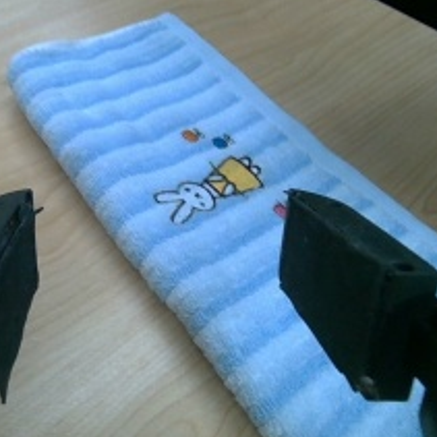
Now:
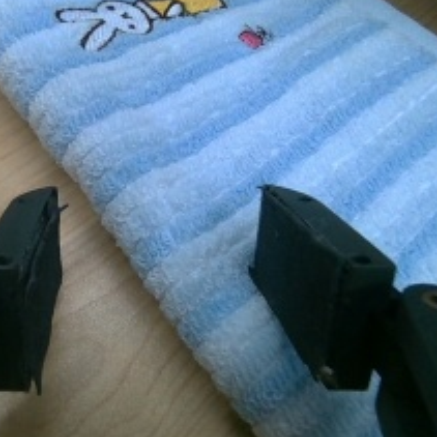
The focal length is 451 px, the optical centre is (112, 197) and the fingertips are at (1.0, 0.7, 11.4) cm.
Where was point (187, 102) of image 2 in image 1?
[243, 259]
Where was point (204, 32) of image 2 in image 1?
[250, 207]
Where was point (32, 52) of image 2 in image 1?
[142, 226]
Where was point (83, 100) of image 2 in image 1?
[179, 260]
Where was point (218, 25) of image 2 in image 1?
[259, 202]
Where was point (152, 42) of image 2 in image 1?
[216, 216]
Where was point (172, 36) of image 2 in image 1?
[229, 211]
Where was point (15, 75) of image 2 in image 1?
[132, 240]
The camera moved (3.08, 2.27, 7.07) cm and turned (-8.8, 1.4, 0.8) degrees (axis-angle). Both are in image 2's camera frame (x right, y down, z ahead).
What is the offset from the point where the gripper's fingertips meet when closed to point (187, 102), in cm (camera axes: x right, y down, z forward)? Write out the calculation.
Same point in image 1: (243, 259)
Lens distortion: small
Corrected for the turn = (243, 259) rotated by (8.8, -1.4, -0.8) degrees = (230, 187)
Parallax in y = 187 - 102 = 85 px
Pixels from centre = 187 - 197 = -10 px
Depth = (focal length * move down - pixels from centre * move ahead) / parallax = (451 * 2.27 - (-10) * 7.07) / 85 = (1023.77 - (-70.7)) / 85 = 1094.47 / 85 = 12.9 cm
Right of the camera = (x - centre x) * depth / focal length = (187 - 112) * 12.9 / 451 = 2.1 cm
Down from the camera = (y - centre y) * depth / focal length = (102 - 197) * 12.9 / 451 = -2.7 cm
From the fingertips = (right, down, depth) - fingertips = (2.1, -2.7, 12.9) - (1.0, 0.7, 11.4) = (1.1, -3.4, 1.5) cm
Would the fingertips close on that exact spot? no
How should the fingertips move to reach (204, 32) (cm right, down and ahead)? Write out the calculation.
Same point in image 1: (250, 207)
Lens distortion: small
Corrected for the turn = (250, 207) rotated by (8.8, -1.4, -0.8) degrees = (239, 136)
Parallax in y = 136 - 32 = 104 px
Pixels from centre = 136 - 197 = -61 px
Depth = (focal length * move down - pixels from centre * move ahead) / parallax = (451 * 2.27 - (-61) * 7.07) / 104 = (1023.77 - (-431.27)) / 104 = 1455.04 / 104 = 14.0 cm
Right of the camera = (x - centre x) * depth / focal length = (204 - 112) * 14.0 / 451 = 2.9 cm
Down from the camera = (y - centre y) * depth / focal length = (32 - 197) * 14.0 / 451 = -5.1 cm
From the fingertips = (right, down, depth) - fingertips = (2.9, -5.1, 14.0) - (1.0, 0.7, 11.4) = (1.9, -5.8, 2.6) cm
Would the fingertips close on that exact spot? no
